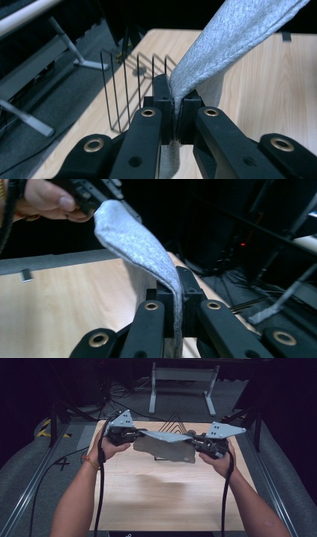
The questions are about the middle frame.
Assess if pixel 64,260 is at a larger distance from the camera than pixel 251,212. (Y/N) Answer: N
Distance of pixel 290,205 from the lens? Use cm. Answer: approx. 128.7 centimeters
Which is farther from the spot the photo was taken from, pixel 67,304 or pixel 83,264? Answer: pixel 83,264
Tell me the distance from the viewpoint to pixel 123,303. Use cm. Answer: approx. 44.5 centimeters
